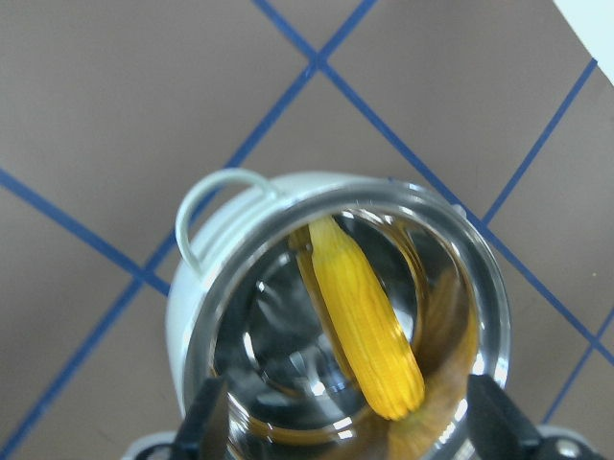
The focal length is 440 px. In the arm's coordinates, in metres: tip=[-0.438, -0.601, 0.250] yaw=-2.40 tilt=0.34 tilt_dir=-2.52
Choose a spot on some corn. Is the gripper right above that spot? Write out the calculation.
Corn: pixel (376, 347)
Going straight down, the gripper lands at: (231, 260)
Gap right in the image ≈ 0.092 m
Gap up in the image ≈ -0.055 m
Image right, in the arm's axes = (cos(yaw), sin(yaw)) = (cos(-2.40), sin(-2.40)) = (-0.737, -0.675)
Image up, in the arm's axes = (-sin(yaw), cos(yaw)) = (0.675, -0.737)
Move = gap right * image right + gap up * image up = 0.092 * (-0.737, -0.675) + (-0.055) * (0.675, -0.737) = (-0.105, -0.022) m
New position = tip + move = (-0.438, -0.601) + (-0.105, -0.022) = (-0.543, -0.623) m
Length of the move = sqrt((-0.105)^2 + (-0.022)^2) = 0.107 m
Lined up (within 0.02 m)? 0.107 >= 0.02, so no
